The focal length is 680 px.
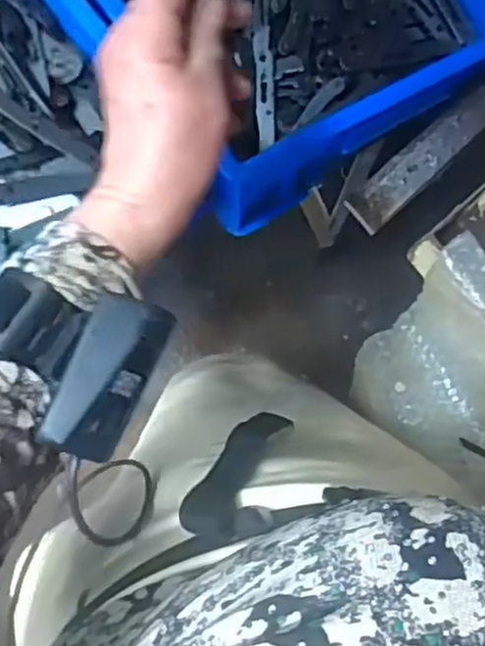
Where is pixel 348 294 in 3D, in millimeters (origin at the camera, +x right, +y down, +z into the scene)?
(204, -53, 1277)

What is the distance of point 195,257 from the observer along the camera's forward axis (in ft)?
4.23

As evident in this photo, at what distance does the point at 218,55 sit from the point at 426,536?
10.14 inches

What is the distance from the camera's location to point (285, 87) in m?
0.60

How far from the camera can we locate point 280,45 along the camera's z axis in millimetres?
602

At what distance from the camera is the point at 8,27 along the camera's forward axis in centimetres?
56.8

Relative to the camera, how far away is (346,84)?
59.9cm

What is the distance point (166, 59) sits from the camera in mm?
324

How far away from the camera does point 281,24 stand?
609mm

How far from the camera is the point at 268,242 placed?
1303mm

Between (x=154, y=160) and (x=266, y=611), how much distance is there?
0.711 feet

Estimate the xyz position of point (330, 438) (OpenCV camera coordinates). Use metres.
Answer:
(0.069, 0.089, 0.515)

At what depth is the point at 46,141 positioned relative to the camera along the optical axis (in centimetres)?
55.9

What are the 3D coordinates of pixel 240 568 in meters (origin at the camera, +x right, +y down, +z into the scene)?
(0.000, 0.077, 0.212)

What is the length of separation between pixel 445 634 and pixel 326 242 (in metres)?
1.00

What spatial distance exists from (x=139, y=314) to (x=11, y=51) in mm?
368

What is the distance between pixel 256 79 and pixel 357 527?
18.95 inches
